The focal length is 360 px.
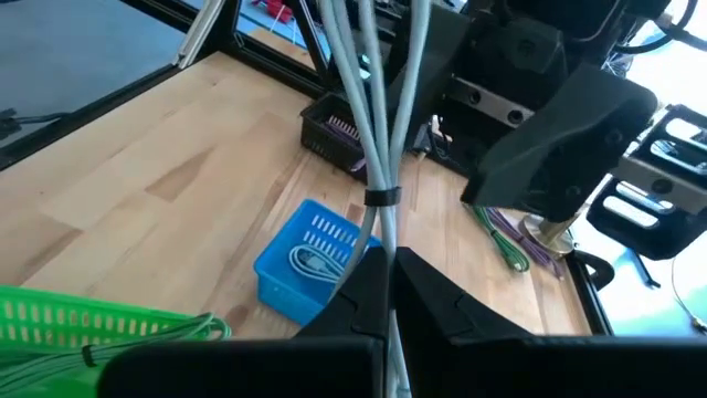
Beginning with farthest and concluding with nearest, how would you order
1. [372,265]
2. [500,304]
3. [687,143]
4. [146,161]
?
[500,304] → [146,161] → [687,143] → [372,265]

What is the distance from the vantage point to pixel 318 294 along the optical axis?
1.239ft

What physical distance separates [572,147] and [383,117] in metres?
0.086

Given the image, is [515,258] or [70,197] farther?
[515,258]

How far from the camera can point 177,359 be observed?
35mm

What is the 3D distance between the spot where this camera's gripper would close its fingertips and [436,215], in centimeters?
48.2

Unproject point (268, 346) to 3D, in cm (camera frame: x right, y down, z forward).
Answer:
(-0.9, 1.4, 3.5)

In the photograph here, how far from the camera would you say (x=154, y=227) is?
355mm

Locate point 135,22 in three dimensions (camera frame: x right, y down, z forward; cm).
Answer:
(-145.5, -114.7, 228.5)

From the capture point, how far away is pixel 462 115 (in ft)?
0.592

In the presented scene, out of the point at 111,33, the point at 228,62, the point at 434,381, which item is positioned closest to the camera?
the point at 434,381

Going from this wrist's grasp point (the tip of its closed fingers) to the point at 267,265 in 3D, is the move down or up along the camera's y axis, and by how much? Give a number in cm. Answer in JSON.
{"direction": "down", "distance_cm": 4.6}

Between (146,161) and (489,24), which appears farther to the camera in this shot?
(146,161)

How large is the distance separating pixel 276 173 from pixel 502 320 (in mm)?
450

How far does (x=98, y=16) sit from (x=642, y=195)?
2.875 meters

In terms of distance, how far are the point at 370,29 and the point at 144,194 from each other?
0.362 meters

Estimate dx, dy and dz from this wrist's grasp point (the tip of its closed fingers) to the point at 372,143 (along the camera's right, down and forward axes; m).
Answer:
(-0.007, -0.036, -0.003)

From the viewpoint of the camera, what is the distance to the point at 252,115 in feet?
1.818

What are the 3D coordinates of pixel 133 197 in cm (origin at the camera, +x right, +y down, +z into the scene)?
(-23.6, -0.3, 36.8)

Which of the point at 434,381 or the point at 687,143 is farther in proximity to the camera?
the point at 687,143

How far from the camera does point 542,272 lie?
59.3 centimetres

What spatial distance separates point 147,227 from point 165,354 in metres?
0.371

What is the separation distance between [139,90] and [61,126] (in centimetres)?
12.2

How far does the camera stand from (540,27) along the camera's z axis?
15.5cm

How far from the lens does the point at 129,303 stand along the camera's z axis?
29.8 cm

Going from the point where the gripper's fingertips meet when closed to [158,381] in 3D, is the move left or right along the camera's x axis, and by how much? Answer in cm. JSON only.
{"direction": "left", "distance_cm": 3.1}

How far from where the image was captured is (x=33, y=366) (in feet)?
0.718
